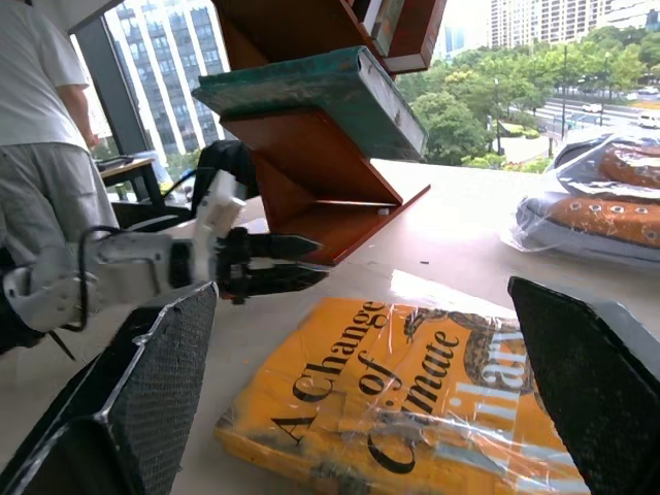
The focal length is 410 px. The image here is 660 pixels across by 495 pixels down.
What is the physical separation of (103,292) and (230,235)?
4.36 inches

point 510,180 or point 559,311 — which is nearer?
point 559,311

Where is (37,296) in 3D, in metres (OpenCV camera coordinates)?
(-0.223, 0.038, 0.310)

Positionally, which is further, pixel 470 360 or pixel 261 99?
pixel 261 99

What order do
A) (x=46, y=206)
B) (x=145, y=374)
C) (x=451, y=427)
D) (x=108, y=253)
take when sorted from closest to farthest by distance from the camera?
1. (x=145, y=374)
2. (x=451, y=427)
3. (x=108, y=253)
4. (x=46, y=206)

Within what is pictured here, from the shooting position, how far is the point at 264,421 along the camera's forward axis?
0.720 ft

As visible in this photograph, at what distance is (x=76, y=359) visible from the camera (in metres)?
0.353

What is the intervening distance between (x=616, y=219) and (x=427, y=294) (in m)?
0.152

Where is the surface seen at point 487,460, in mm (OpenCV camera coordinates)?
(71, 93, 176)

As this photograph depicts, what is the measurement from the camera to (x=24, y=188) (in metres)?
1.004

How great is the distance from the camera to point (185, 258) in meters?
0.326

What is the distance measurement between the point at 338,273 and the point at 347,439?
0.223 metres

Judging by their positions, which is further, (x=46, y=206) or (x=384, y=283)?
(x=46, y=206)

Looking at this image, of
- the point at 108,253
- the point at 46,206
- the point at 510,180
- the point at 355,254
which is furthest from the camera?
the point at 46,206

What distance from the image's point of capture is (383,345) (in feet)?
0.846

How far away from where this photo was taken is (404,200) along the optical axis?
0.556m

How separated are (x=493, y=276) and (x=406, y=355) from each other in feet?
0.502

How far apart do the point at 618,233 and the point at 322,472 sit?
0.905ft

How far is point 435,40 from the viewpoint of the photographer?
418 millimetres

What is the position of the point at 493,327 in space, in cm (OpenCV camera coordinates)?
(10.6, 5.1, 25.6)

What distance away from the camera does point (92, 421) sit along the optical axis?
0.181 ft

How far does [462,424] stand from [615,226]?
0.699ft

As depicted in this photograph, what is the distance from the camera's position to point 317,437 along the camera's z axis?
203 millimetres
